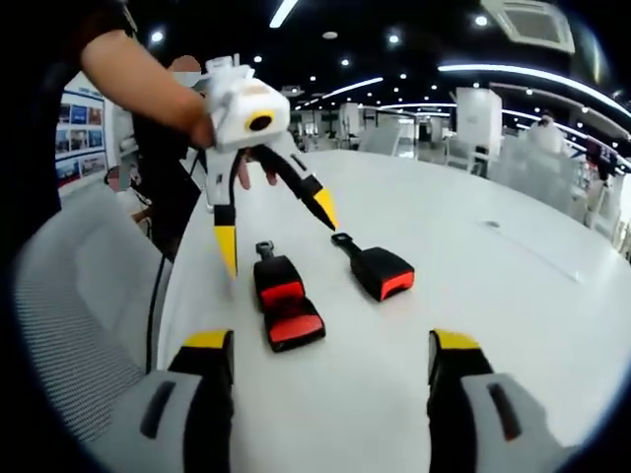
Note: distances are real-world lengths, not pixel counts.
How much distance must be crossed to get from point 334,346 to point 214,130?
0.765 feet

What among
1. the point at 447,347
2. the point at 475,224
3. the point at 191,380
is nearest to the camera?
the point at 191,380

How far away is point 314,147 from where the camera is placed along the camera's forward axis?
5161mm

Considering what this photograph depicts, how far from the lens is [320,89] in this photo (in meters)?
4.933

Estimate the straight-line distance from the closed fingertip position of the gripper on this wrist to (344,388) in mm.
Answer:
55

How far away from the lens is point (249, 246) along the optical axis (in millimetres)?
335

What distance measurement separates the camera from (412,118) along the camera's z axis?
463.9 centimetres

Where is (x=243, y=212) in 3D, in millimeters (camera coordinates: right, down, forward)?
(-196, -74, 486)

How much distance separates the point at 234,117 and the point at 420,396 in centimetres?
27.6

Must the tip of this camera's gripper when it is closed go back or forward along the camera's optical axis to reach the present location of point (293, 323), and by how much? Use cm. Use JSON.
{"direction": "forward", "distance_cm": 3.7}

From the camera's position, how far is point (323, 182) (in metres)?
0.669

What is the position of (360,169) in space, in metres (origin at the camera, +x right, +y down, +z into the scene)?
(0.162, -0.305, 0.835)

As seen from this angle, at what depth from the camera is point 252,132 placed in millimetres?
172

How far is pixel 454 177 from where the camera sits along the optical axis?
0.735 meters

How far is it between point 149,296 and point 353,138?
5.652 meters

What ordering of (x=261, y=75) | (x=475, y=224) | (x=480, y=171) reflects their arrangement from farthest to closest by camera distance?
(x=261, y=75), (x=480, y=171), (x=475, y=224)

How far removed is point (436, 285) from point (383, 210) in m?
0.245

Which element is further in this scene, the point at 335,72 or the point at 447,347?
the point at 335,72

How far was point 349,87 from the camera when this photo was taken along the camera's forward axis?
467.6 centimetres

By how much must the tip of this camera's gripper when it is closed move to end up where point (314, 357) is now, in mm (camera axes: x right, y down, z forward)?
(-11, 38, 35)

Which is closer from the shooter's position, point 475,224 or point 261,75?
point 475,224

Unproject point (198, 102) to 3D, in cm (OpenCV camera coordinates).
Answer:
(-15.5, -17.5, 18.3)

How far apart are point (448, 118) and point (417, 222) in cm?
587.2

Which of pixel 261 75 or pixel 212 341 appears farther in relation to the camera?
pixel 261 75

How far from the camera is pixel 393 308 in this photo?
0.201m

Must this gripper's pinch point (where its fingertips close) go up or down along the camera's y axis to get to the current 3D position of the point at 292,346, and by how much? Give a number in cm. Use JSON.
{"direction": "down", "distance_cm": 2.8}

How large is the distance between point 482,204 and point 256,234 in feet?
1.945
